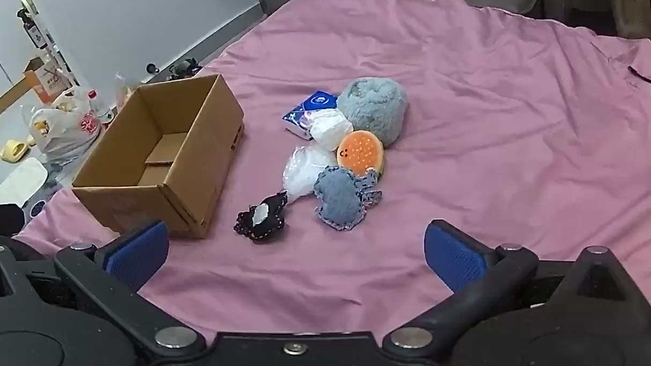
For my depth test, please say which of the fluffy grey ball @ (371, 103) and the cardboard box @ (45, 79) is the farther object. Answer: the cardboard box
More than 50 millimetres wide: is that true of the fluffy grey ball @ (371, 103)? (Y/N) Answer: Y
